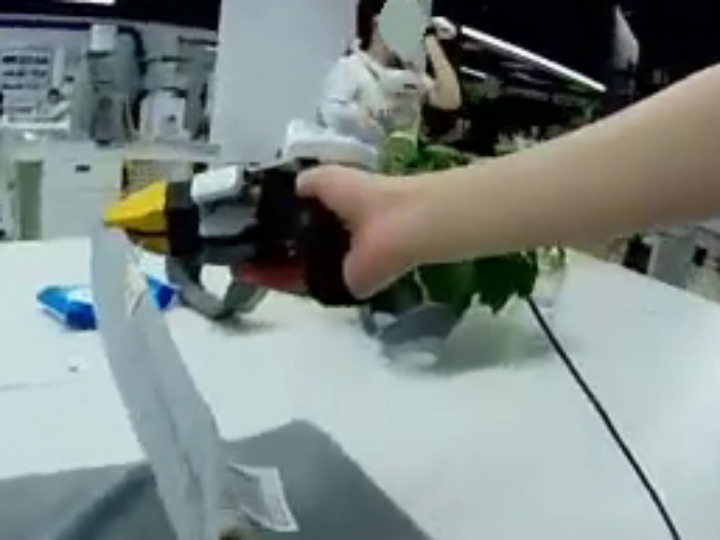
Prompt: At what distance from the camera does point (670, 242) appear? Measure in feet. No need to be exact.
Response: Its depth is about 10 feet.

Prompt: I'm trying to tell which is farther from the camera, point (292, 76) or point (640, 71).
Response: Point (292, 76) lies farther out.

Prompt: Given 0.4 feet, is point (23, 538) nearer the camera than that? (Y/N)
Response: N

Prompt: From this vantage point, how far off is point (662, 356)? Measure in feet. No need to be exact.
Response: Depth: 3 feet.

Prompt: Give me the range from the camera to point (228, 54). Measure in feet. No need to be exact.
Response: I'd say 13 feet.

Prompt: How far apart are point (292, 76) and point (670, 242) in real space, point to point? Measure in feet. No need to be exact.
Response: ~8 feet

